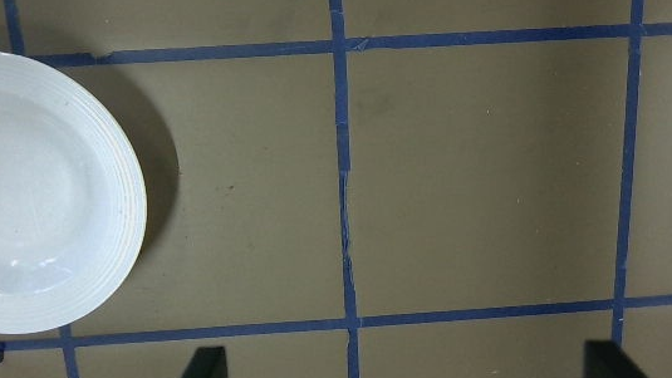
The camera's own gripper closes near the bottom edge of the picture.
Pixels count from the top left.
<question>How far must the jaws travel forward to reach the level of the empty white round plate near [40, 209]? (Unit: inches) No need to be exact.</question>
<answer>Approximately 12 in.</answer>
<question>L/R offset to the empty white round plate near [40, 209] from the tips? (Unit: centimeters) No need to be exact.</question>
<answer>Left by 27 cm.</answer>
